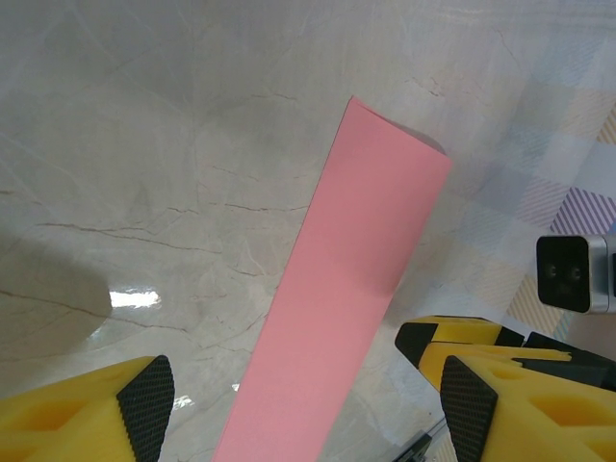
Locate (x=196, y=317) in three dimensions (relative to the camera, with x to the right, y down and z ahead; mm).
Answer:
(-33, 27, 118)

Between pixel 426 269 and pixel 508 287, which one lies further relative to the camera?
pixel 508 287

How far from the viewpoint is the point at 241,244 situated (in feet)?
0.39

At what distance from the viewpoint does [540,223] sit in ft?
1.81

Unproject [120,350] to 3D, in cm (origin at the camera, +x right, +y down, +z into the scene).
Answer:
(-5.0, 3.2, 10.2)

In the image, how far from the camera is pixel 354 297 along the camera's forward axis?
0.19m

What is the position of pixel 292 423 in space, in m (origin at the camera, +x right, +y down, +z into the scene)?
(-0.006, 0.101, 0.200)

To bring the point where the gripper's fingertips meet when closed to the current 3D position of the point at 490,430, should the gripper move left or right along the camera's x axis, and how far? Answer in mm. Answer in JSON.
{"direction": "right", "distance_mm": 35}

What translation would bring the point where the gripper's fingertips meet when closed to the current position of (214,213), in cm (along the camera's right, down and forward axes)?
(-2.6, -4.1, 1.4)

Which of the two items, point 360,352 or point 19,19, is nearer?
point 19,19

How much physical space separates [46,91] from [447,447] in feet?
2.55

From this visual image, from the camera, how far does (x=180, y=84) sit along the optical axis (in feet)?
0.28

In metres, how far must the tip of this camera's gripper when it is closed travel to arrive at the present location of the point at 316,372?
0.11

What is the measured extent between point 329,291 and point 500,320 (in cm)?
59.6

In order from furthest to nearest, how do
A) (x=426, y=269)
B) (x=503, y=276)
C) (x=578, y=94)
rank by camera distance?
(x=503, y=276), (x=578, y=94), (x=426, y=269)

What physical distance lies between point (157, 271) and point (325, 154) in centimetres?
6.8

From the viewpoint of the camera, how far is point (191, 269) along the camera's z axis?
0.357ft

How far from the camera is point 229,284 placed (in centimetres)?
12.3

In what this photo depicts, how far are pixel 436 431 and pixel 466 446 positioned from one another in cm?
62.3

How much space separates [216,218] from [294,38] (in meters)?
0.05

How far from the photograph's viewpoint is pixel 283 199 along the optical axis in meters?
0.13

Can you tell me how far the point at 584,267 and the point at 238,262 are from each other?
0.594 feet

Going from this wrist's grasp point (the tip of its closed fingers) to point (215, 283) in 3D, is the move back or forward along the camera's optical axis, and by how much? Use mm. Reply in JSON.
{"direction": "forward", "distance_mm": 25}

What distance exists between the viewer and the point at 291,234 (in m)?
0.14

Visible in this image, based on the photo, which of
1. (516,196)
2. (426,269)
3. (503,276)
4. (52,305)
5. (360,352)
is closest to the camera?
(52,305)

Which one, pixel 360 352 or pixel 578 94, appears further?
pixel 578 94

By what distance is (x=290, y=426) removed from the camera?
201 mm
